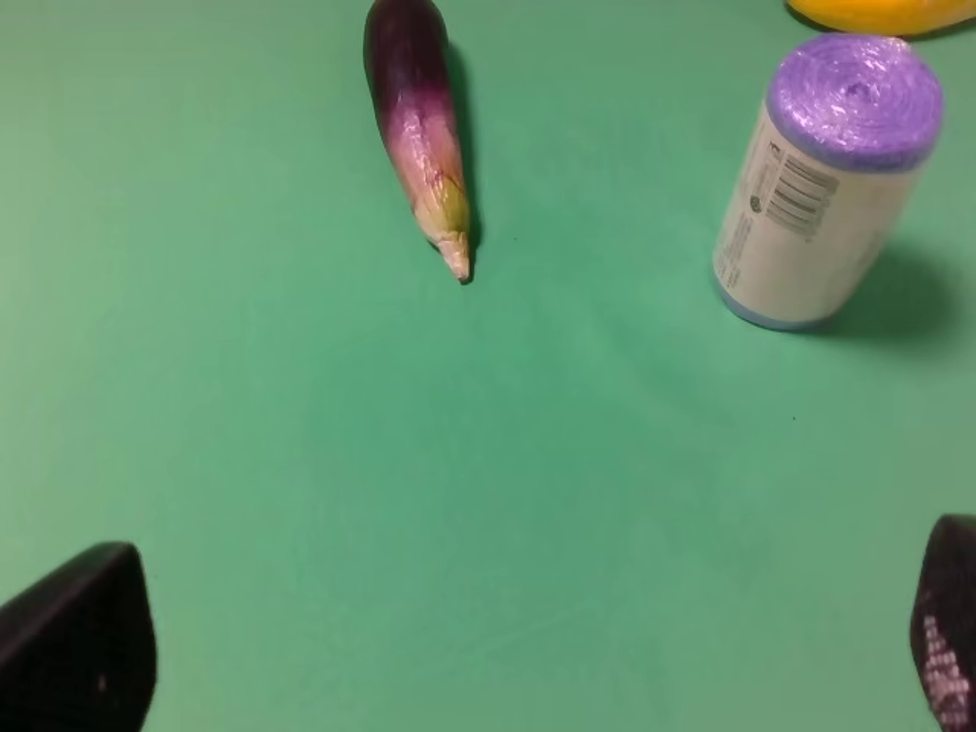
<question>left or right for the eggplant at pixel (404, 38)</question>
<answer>left</answer>
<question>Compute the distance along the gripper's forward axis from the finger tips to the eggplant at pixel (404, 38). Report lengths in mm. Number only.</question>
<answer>377</answer>
